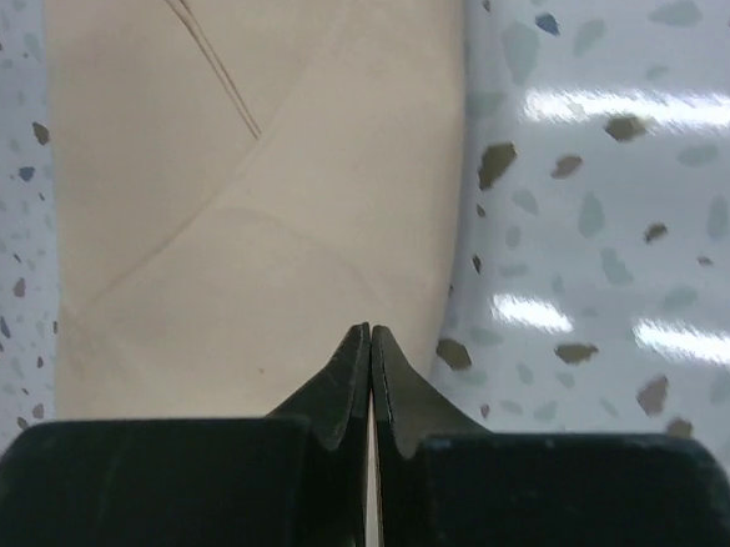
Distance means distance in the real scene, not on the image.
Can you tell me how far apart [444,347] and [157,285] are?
18.1cm

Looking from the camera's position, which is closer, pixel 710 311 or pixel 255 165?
pixel 710 311

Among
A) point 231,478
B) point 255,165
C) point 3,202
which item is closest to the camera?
point 231,478

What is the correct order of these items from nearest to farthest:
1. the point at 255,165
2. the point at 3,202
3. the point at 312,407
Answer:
the point at 312,407 < the point at 255,165 < the point at 3,202

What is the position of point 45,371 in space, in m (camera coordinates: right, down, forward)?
(-0.280, 0.086, 0.431)

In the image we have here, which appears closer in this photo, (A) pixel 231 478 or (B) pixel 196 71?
(A) pixel 231 478

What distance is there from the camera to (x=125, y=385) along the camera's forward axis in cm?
31.2

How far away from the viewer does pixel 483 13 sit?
220mm

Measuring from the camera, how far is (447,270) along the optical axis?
0.23m

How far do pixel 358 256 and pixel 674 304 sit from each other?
148mm

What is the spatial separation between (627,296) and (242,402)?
209 mm

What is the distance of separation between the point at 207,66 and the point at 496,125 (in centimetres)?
17.1

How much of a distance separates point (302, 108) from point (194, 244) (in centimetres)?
10.9

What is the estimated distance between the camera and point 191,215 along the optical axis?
0.31 m

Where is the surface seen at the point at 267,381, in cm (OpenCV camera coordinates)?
(-5.4, 6.0, 27.5)

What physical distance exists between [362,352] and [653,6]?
188mm

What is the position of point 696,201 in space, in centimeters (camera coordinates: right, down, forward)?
(14.1, -3.0, 20.3)

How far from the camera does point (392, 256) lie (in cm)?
23.9

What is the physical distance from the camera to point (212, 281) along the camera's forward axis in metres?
0.29

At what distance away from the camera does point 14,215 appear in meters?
0.40

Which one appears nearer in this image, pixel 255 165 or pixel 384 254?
pixel 384 254

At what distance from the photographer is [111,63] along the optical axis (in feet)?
1.04

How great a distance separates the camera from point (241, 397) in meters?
0.28
